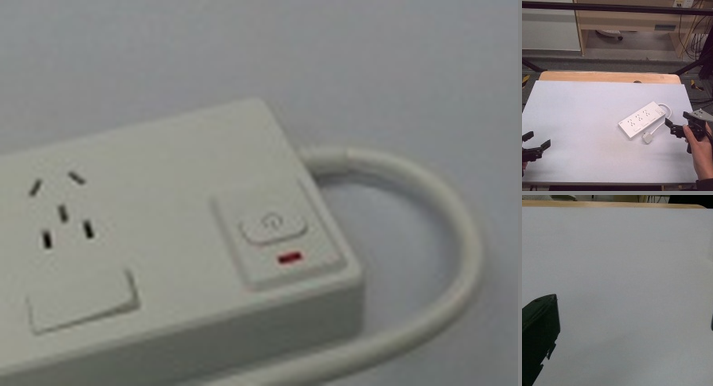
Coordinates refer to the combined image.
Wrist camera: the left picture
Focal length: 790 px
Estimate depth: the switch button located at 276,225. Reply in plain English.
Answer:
The camera sees the switch button located at 276,225 at a depth of 229 mm.
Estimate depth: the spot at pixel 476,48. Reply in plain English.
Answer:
The camera sees the spot at pixel 476,48 at a depth of 331 mm.
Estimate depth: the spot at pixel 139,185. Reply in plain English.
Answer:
The camera sees the spot at pixel 139,185 at a depth of 243 mm.
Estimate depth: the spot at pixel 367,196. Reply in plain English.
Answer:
The camera sees the spot at pixel 367,196 at a depth of 274 mm.
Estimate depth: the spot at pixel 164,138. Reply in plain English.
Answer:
The camera sees the spot at pixel 164,138 at a depth of 259 mm.
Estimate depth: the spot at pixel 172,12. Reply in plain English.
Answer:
The camera sees the spot at pixel 172,12 at a depth of 356 mm.
